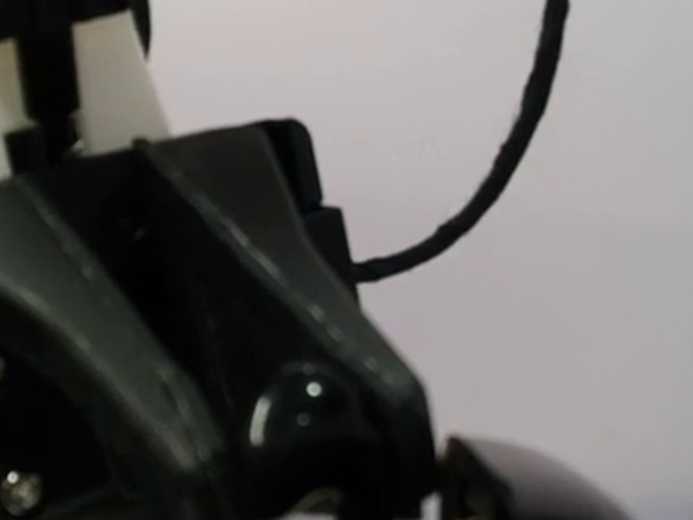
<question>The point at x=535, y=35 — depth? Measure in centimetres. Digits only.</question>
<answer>82</answer>
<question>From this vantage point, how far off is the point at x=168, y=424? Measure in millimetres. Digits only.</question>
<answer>87</answer>
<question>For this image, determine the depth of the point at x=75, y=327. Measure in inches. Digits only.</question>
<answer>4</answer>
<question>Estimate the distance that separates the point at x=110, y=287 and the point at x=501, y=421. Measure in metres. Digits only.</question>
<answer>0.81</answer>
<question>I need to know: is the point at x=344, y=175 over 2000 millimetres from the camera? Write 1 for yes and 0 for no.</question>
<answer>0</answer>
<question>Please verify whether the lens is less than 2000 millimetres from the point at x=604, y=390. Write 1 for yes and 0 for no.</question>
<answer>1</answer>
